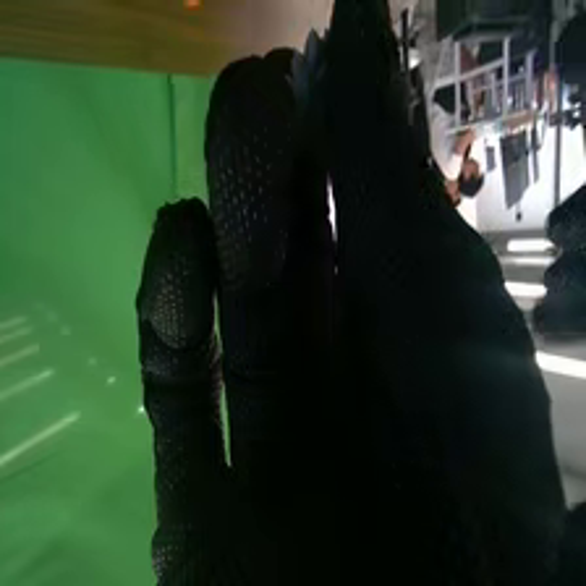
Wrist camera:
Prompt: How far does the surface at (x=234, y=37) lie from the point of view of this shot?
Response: About 32.9 centimeters.

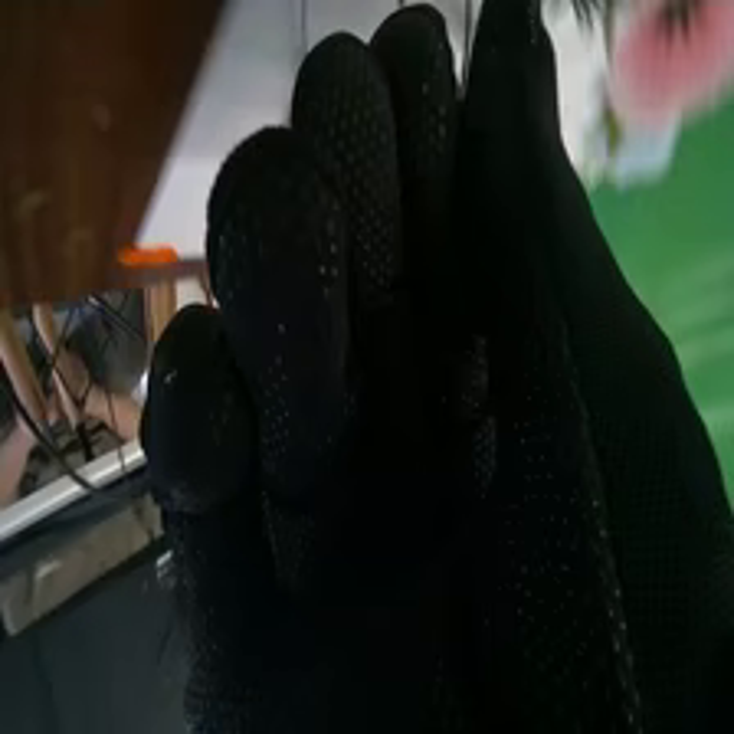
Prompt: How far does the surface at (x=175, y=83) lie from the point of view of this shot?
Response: About 9.1 centimeters.

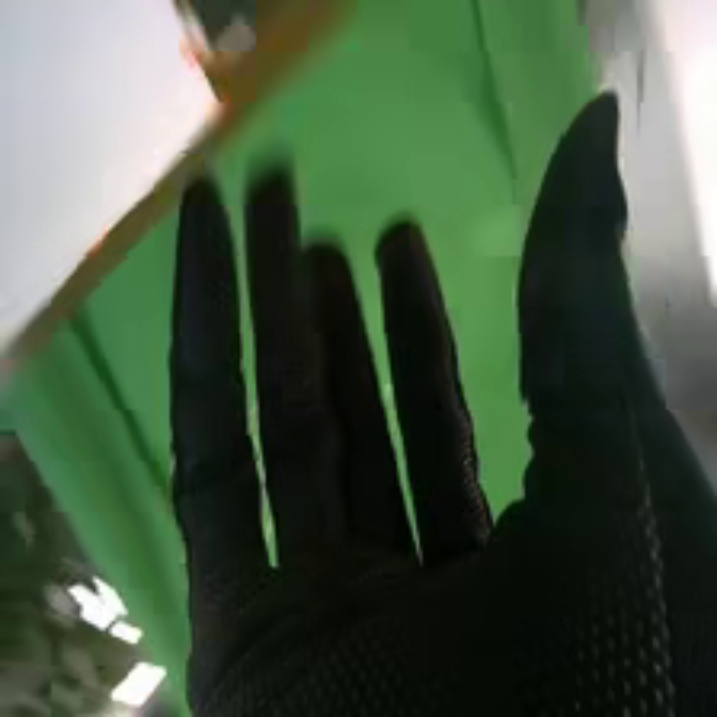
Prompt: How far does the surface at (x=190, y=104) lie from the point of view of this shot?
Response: About 30.7 centimeters.

